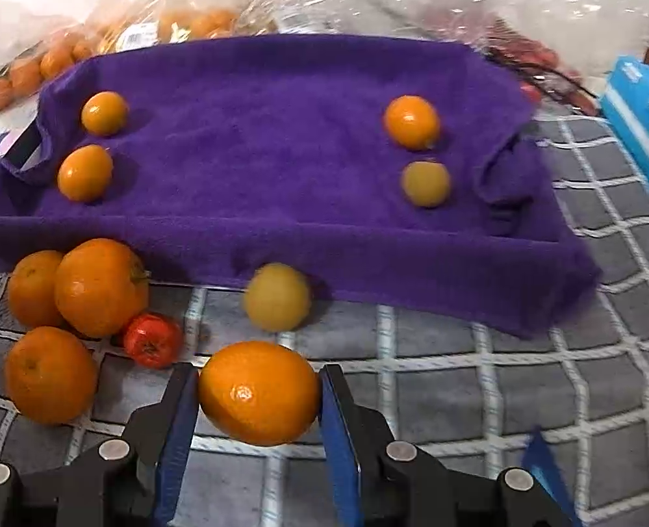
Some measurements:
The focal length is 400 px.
- Tell me the distance between the camera and point (418, 497).
- The depth is 6.5 cm.
- Tell me the distance between the camera and the grey checked cloth located at (575, 417).
- The depth is 13.5 cm.
- Tell me the distance between the camera and the orange located at (258, 392).
- The depth is 10.2 cm.
